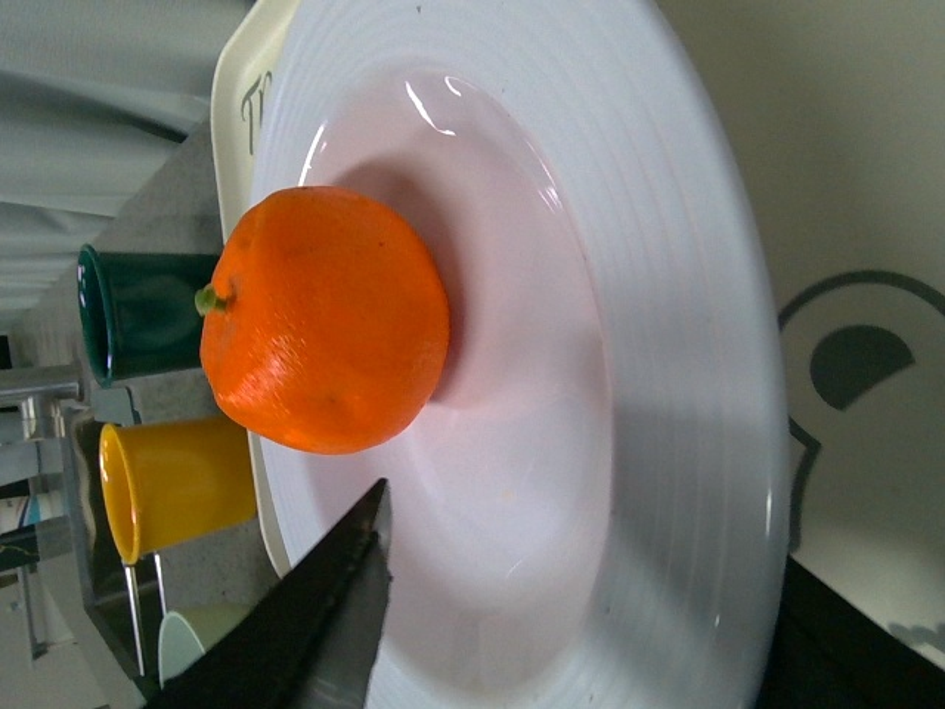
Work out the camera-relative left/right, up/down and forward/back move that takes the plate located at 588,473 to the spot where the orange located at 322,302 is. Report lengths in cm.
left 6.5 centimeters, up 4.2 centimeters, forward 0.1 centimeters

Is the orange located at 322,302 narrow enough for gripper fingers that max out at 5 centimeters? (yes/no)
no

